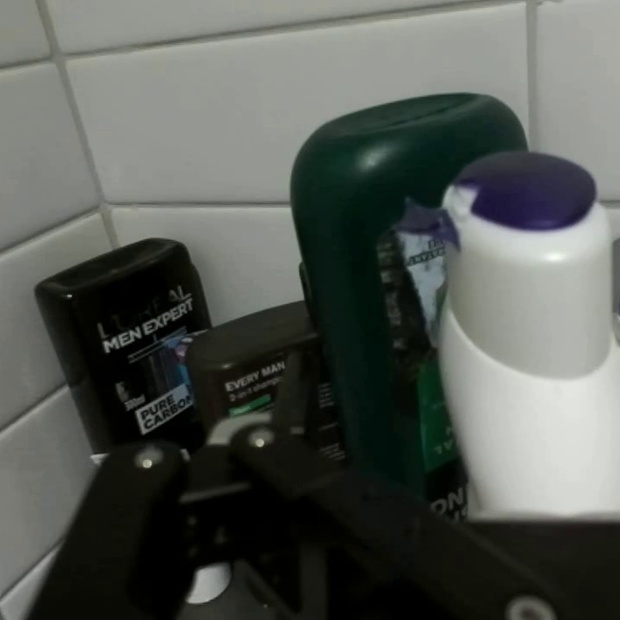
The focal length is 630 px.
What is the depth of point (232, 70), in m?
0.27
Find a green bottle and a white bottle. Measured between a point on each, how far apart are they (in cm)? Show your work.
Green bottle: pixel (382, 158), depth ≈ 18.2 cm
White bottle: pixel (535, 384), depth ≈ 11.7 cm
Offset in the image plane ≈ 6.4 cm
Depth offset = 18.2 − 11.7 = 6.5 cm
Distance = √(offset in the image plane² + depth offset²) = √(6.4² + 6.5²) = 9.1 cm
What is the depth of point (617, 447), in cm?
11.7
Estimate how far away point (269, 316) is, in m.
0.28
